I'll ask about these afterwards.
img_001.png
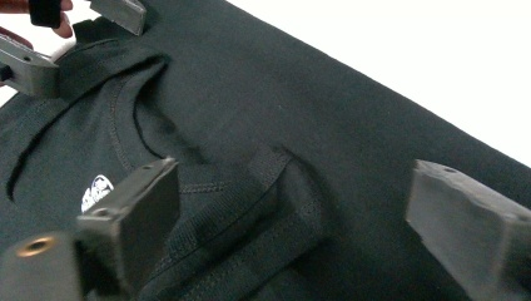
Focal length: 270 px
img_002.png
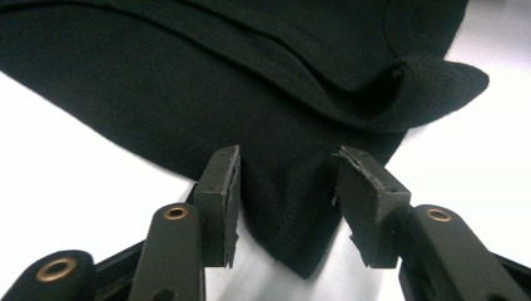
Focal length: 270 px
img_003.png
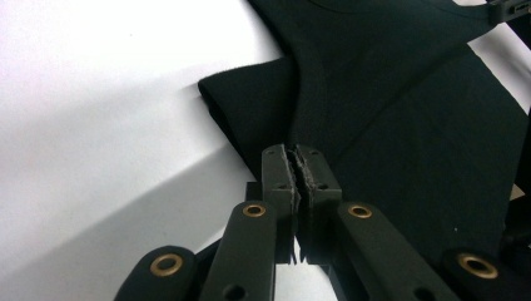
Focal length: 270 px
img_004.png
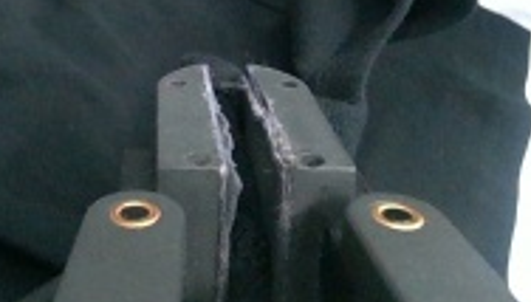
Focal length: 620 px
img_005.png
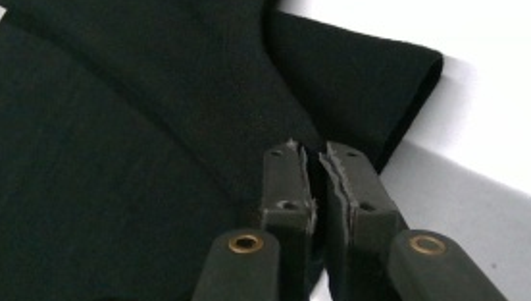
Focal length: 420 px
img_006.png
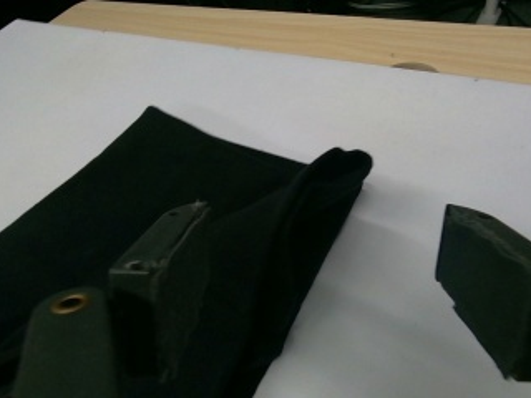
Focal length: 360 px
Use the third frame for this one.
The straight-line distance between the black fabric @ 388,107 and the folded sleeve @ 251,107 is 0.13 m.
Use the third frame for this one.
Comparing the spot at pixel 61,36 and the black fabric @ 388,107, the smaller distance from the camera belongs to the spot at pixel 61,36.
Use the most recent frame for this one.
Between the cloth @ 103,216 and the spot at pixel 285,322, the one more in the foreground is the spot at pixel 285,322.
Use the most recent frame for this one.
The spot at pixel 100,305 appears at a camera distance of 0.06 m.
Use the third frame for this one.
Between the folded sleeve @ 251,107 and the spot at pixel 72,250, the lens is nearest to the spot at pixel 72,250.
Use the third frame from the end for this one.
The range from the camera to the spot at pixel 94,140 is 0.20 m.
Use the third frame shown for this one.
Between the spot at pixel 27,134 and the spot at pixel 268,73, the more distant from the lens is the spot at pixel 268,73.
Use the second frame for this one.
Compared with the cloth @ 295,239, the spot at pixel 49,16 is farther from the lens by 0.06 m.
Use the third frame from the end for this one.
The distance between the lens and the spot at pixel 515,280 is 0.25 m.
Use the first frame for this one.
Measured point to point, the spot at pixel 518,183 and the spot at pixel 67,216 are 0.22 m apart.
